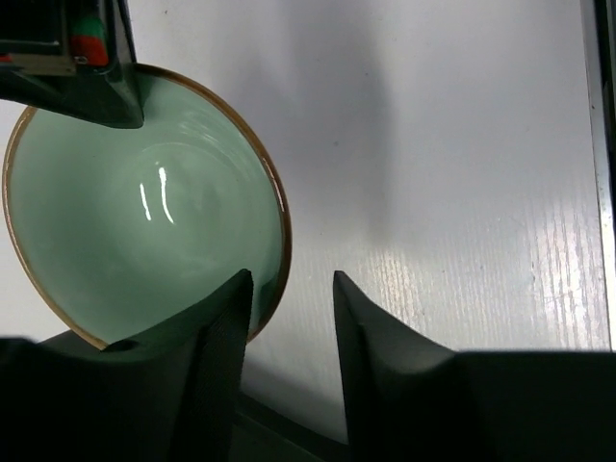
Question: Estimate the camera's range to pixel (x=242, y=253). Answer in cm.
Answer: Somewhere near 16.8 cm.

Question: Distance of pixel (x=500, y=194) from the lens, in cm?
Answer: 21.3 cm from the camera.

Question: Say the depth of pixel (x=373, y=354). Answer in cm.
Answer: I'd estimate 7.0 cm.

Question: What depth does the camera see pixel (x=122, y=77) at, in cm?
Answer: Around 10.3 cm.

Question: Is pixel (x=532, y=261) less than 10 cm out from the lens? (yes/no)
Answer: no

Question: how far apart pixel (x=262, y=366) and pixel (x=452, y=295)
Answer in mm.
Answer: Close to 153 mm.

